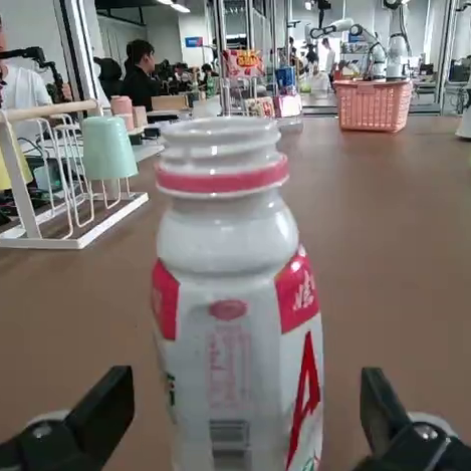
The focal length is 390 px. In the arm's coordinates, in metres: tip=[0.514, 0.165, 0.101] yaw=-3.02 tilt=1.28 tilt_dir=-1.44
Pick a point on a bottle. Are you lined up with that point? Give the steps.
Bottle: pixel (237, 302)
Where the gripper would land, going straight down: (250, 372)
Offset right in the picture ≈ 0.003 m
Offset up in the picture ≈ -0.029 m (measured parallel to the ground, though from here the point appears above the landing spot)
Picture right, in the arm's axes = (cos(yaw), sin(yaw)) = (cos(-3.02), sin(-3.02)) = (-0.993, -0.121)
Picture up, in the arm's axes = (-sin(yaw), cos(yaw)) = (0.121, -0.993)
Move = offset right × picture right + offset up × picture up = 0.003 × (-0.993, -0.121) + (-0.029) × (0.121, -0.993) = (-0.006, 0.028) m
Goal = tip + move = (0.514, 0.165) + (-0.006, 0.028) = (0.508, 0.193) m
Distance to move = √((-0.006)² + 0.028²) = 0.029 m
Lined up (within 0.02 m)? 0.029 ≥ 0.02, so no
